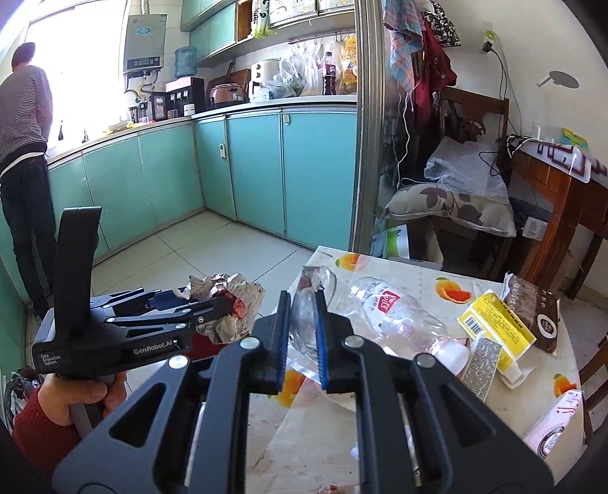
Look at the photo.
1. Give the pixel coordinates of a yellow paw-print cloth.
yellow paw-print cloth not visible
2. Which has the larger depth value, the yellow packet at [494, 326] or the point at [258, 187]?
the point at [258, 187]
